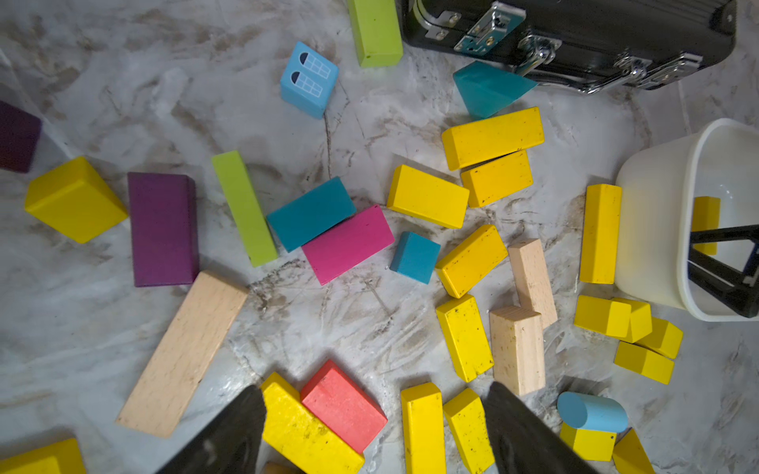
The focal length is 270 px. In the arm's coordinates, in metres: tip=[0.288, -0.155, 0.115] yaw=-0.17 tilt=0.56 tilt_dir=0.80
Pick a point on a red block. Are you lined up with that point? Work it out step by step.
Red block: at (343, 404)
Spot straight below the gripper: (327, 318)
Gap right in the image ≈ 0.008 m
Gap up in the image ≈ -0.053 m
Image right, in the arm's axes = (cos(yaw), sin(yaw)) = (cos(-0.17), sin(-0.17)) = (0.986, -0.169)
Image up, in the arm's axes = (-sin(yaw), cos(yaw)) = (0.169, 0.986)
Move = gap right × image right + gap up × image up = 0.008 × (0.986, -0.169) + (-0.053) × (0.169, 0.986) = (-0.001, -0.054) m
Target = tip + move = (0.288, -0.155) + (-0.001, -0.054) = (0.287, -0.209) m
Distance to move = √((-0.001)² + (-0.054)²) = 0.054 m
Lined up (within 0.02 m)? 0.054 ≥ 0.02, so no
